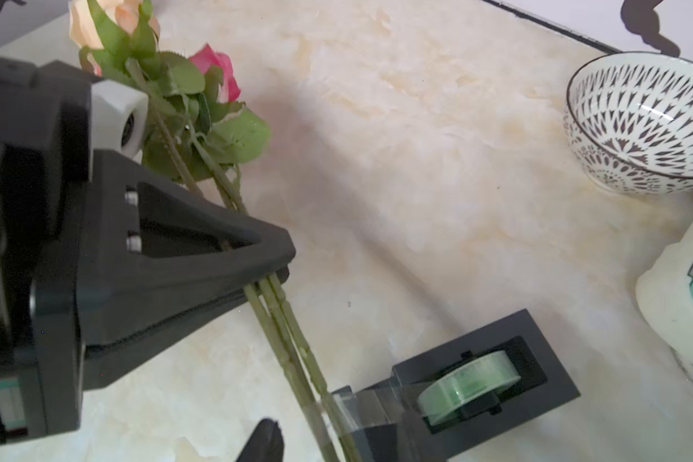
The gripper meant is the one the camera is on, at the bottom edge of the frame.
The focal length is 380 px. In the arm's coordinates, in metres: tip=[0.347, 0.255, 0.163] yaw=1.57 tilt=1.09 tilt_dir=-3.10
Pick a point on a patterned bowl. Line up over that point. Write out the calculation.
Patterned bowl: at (662, 125)
Going straight down, the gripper lands at: (346, 453)
Offset right in the image ≈ 0.244 m
Offset up in the image ≈ 0.220 m
Image right, in the arm's axes = (cos(yaw), sin(yaw)) = (cos(1.57), sin(1.57)) = (0.001, 1.000)
Image up, in the arm's axes = (-sin(yaw), cos(yaw)) = (-1.000, 0.001)
Move = offset right × image right + offset up × image up = 0.244 × (0.001, 1.000) + 0.220 × (-1.000, 0.001) = (-0.220, 0.244) m
New position = tip + move = (0.347, 0.255) + (-0.220, 0.244) = (0.127, 0.499) m
Distance to move = √((-0.220)² + 0.244²) = 0.329 m
Lined up before the move (within 0.02 m)? 0.329 ≥ 0.02, so no
